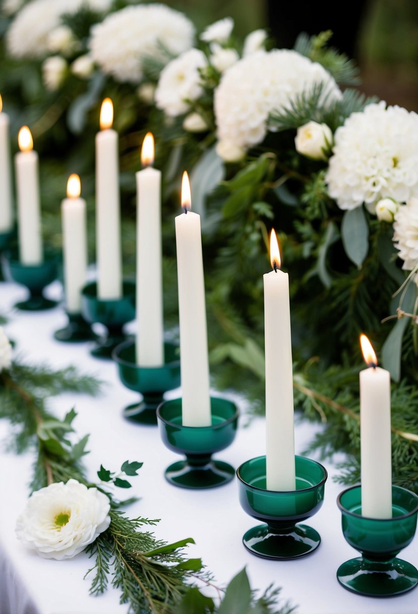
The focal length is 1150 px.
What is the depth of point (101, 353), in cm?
114.9
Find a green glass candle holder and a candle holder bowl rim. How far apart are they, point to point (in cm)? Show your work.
Green glass candle holder: pixel (281, 509), depth ≈ 79.5 cm
Candle holder bowl rim: pixel (282, 492), depth ≈ 78.9 cm
Difference in the image plane ≈ 1.2 cm
Depth difference = 79.5 - 78.9 = 0.6 cm
Total distance = √(difference in the image plane² + depth difference²) = √(1.2² + 0.6²) = 1.3 cm
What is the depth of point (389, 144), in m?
0.984
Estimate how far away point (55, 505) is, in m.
0.838
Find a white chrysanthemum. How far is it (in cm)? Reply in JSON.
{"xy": [263, 93], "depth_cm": 108.3}
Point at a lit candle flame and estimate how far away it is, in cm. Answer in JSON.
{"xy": [185, 193], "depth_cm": 88.4}
